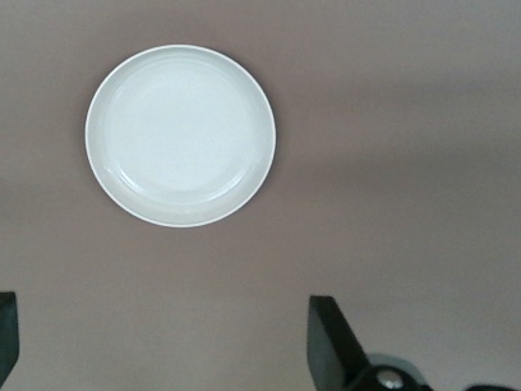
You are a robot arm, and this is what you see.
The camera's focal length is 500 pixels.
Do you know how wide the plate is?
I'd put it at 198 millimeters.
